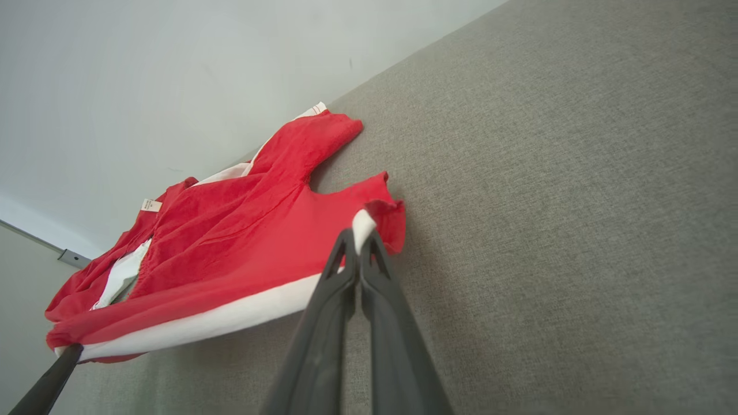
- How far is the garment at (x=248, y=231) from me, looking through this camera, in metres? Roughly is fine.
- 0.28 metres
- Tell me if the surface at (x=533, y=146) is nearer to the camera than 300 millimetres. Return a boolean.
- True
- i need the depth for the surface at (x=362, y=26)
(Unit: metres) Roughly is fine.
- 0.52 metres
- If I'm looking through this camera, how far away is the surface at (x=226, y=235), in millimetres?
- 284 millimetres
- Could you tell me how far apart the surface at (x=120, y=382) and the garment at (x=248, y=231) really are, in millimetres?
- 239 millimetres
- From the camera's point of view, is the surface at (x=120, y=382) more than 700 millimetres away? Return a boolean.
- False
